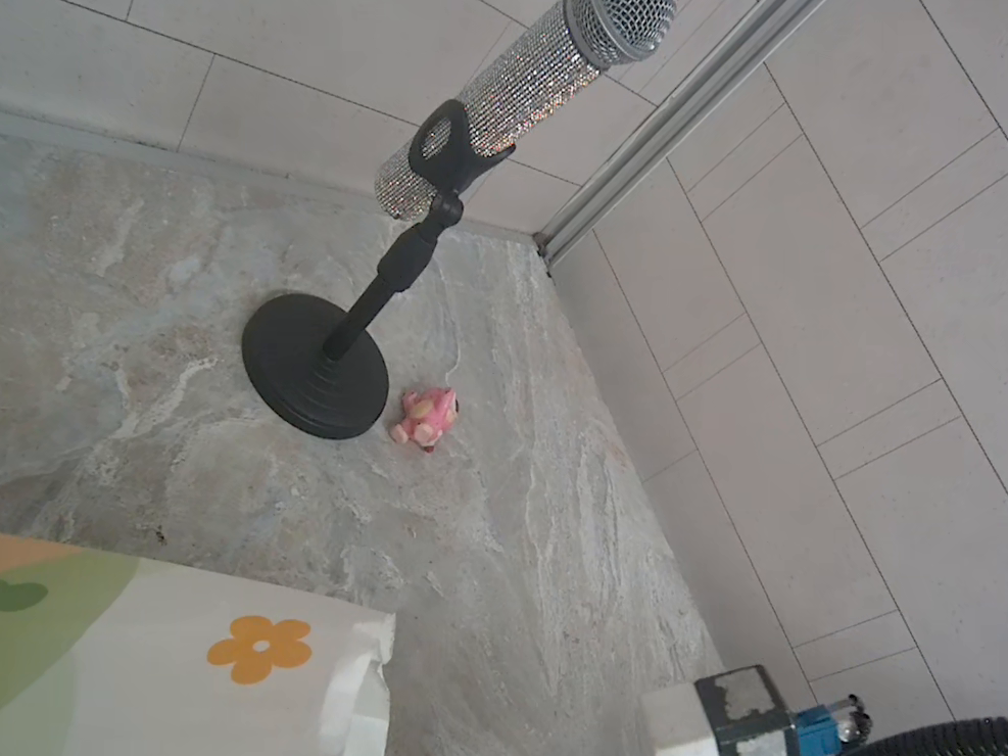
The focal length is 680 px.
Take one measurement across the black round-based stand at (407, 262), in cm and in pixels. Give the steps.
Actual size: about 23.3 cm
Edges: (275, 412), (510, 148)
Size in pixels = sqrt((510 - 275)^2 + (412 - 148)^2) = 353 px
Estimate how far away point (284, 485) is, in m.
0.468
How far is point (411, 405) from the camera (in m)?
0.563
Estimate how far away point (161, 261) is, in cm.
47.7
